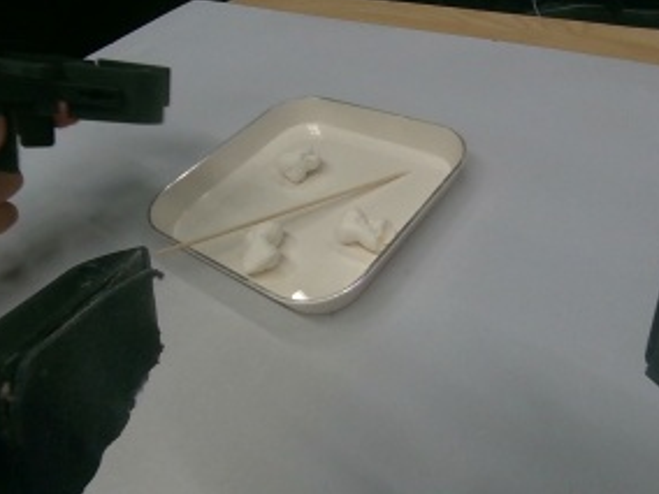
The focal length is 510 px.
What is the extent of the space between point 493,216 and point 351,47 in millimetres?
250

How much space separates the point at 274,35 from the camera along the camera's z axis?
497 mm

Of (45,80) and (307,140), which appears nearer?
(45,80)

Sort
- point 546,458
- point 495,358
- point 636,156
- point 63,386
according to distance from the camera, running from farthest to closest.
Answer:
point 636,156, point 495,358, point 546,458, point 63,386

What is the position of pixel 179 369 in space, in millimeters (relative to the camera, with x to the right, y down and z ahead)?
(-69, 57, 239)

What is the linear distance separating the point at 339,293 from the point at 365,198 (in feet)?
0.279

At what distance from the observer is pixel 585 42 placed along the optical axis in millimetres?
407

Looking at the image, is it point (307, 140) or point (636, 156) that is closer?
point (636, 156)

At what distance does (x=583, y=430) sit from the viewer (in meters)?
0.183

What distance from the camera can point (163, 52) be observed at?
1.706ft

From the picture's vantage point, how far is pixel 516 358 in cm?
20.8

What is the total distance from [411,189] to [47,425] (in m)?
0.249

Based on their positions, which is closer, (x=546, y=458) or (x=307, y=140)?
(x=546, y=458)

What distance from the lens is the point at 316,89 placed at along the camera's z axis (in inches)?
15.84

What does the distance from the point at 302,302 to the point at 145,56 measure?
0.404 metres

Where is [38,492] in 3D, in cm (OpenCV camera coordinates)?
(-3.5, 2.9, 6.2)

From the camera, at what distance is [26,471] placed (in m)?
0.060

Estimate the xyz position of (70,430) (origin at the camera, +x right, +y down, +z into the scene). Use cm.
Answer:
(-3.3, 2.4, 6.7)

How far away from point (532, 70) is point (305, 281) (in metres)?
0.242

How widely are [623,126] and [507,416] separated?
0.206 meters

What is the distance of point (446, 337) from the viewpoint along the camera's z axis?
0.222 m

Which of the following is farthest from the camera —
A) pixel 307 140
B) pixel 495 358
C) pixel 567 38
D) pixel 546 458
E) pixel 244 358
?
pixel 567 38

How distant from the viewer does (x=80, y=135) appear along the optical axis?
1.388 ft
